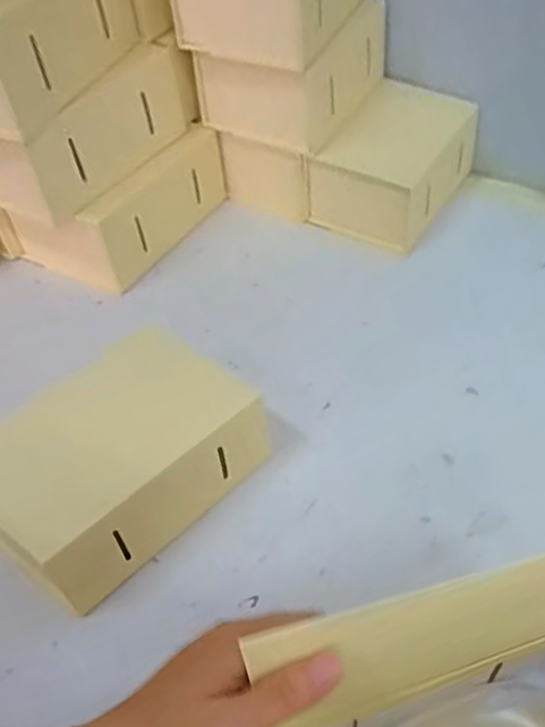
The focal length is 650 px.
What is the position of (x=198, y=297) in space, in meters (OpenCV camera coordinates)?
(-0.054, -0.043, 0.589)

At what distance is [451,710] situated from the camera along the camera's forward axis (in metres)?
0.304

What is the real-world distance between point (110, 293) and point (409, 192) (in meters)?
0.258

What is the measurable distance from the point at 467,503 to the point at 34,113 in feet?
1.245

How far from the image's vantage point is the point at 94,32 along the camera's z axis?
1.869 feet

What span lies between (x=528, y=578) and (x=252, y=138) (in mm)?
482

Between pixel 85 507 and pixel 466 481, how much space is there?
24.2cm

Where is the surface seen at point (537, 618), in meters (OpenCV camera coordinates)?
(0.122, 0.115, 0.268)

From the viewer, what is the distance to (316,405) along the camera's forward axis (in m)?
0.492

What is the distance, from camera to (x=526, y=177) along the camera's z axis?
70.0 centimetres

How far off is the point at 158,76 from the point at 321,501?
1.225 feet

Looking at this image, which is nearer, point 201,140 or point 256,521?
point 256,521

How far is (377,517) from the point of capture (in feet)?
1.363

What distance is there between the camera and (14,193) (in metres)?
0.554

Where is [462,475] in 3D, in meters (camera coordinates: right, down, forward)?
(0.132, 0.078, 0.435)

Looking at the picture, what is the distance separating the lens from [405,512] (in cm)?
41.4

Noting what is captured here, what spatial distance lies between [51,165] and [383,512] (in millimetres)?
332

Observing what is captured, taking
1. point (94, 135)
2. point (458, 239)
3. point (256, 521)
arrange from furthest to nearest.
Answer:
point (458, 239) > point (94, 135) > point (256, 521)

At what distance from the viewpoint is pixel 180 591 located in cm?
38.6

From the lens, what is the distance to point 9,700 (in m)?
0.354

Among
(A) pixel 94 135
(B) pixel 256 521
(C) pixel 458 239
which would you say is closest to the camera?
(B) pixel 256 521
